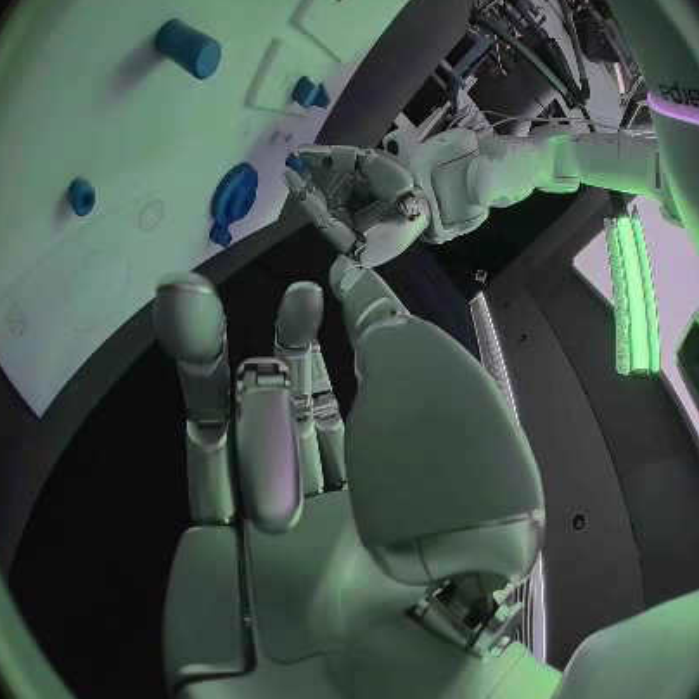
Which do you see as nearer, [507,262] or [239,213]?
[239,213]

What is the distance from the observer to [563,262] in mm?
1581

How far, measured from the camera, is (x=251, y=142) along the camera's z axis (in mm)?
189

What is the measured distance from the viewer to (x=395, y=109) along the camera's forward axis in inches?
18.85

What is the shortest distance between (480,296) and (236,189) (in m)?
2.817

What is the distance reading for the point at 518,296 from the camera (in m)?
1.926

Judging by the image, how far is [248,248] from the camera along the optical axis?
14.62 inches

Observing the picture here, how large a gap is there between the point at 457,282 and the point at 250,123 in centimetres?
276.5

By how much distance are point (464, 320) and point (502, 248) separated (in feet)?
2.989

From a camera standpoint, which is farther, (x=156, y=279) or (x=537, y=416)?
(x=537, y=416)

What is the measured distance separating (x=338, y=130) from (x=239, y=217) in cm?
23.7

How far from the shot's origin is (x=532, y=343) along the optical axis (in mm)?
1554

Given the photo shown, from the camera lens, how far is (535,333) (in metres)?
1.569

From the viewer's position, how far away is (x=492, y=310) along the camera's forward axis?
2171 mm

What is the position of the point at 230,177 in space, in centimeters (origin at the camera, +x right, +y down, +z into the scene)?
(-11.9, -13.7, 19.1)

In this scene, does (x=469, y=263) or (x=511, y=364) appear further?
(x=469, y=263)

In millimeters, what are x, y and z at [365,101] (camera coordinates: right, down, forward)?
(24, -355, 324)

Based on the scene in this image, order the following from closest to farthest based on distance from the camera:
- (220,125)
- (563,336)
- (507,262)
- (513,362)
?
(220,125) → (563,336) → (513,362) → (507,262)

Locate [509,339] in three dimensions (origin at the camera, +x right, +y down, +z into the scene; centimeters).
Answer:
(144.1, -7.3, 178.9)

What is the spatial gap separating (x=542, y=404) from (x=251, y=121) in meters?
1.856

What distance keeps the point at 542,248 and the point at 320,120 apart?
276.7cm

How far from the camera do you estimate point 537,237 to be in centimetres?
204.9

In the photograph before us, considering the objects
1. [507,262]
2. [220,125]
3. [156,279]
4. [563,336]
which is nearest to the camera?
[220,125]
